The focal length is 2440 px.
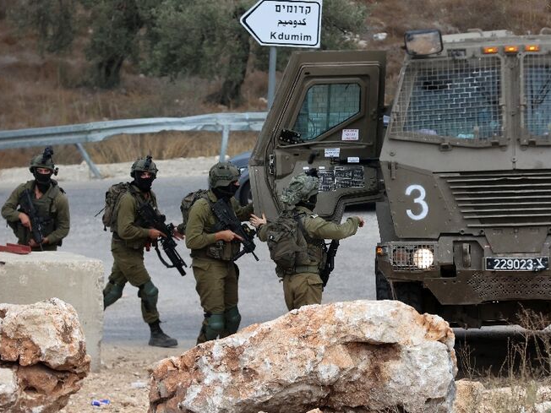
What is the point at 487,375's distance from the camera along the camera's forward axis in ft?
55.4

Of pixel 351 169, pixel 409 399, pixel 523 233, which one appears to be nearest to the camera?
pixel 409 399

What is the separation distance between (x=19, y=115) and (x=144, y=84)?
25.2 feet

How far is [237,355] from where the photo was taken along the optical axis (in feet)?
37.3

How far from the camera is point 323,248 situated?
56.2 ft

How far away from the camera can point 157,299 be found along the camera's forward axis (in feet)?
70.8

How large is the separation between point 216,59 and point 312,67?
104 feet

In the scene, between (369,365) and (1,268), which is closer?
(369,365)

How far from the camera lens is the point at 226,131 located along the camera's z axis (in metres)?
33.8

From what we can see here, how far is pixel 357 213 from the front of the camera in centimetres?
2806

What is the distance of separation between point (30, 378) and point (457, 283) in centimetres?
405

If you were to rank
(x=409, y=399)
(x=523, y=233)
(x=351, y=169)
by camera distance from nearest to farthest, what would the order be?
(x=409, y=399) < (x=523, y=233) < (x=351, y=169)

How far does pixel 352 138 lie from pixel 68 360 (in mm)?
6750

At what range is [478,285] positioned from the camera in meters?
16.0

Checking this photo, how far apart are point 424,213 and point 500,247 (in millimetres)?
607

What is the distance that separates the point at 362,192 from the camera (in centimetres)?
1884

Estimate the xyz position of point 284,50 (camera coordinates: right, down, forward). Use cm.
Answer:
(17, -308, 4803)

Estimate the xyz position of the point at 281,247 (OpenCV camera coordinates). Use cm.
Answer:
(4, 27, 1636)

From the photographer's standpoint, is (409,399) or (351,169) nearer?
(409,399)

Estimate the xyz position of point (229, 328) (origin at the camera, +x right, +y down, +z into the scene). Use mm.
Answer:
(-351, 928, 18610)

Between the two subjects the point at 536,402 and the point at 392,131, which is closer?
the point at 536,402

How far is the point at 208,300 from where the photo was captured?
18.1 metres

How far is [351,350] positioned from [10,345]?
2.17 meters
